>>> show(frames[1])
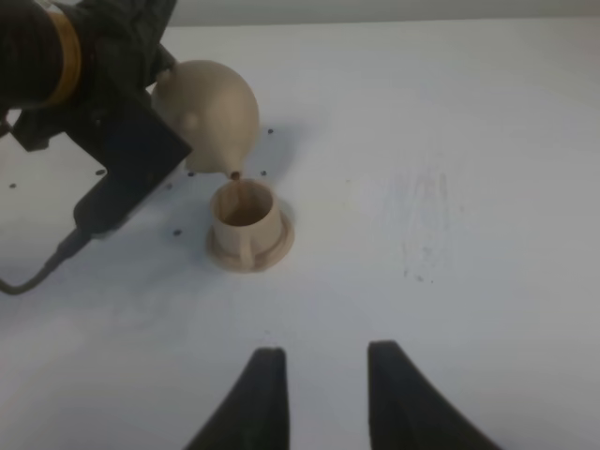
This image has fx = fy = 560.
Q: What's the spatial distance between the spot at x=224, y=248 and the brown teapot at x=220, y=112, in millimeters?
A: 127 mm.
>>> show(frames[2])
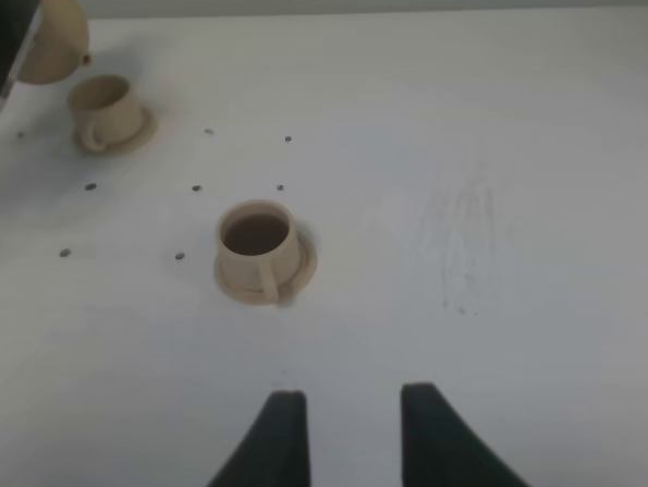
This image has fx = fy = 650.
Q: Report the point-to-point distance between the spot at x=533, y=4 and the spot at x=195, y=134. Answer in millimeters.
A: 395 mm.
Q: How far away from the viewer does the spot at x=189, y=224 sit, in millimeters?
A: 507 mm.
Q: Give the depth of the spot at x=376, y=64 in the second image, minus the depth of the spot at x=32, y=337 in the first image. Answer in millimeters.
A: 225 mm.
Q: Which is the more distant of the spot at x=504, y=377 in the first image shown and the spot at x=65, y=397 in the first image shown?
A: The spot at x=504, y=377 in the first image shown.
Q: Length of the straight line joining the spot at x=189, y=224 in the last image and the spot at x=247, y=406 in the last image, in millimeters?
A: 170 mm.
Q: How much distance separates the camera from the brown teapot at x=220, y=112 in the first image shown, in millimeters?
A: 353 mm.
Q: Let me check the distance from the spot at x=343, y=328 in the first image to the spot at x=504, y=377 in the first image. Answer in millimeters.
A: 110 mm.
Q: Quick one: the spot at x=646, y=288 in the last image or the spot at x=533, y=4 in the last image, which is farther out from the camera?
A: The spot at x=533, y=4 in the last image.
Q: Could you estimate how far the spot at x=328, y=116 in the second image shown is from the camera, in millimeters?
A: 592 mm.
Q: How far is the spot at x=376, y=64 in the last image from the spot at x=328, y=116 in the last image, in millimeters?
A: 94 mm.
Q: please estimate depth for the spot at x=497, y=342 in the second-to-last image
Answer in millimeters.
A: 387 mm.
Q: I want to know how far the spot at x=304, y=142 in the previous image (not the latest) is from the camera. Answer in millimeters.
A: 556 mm.
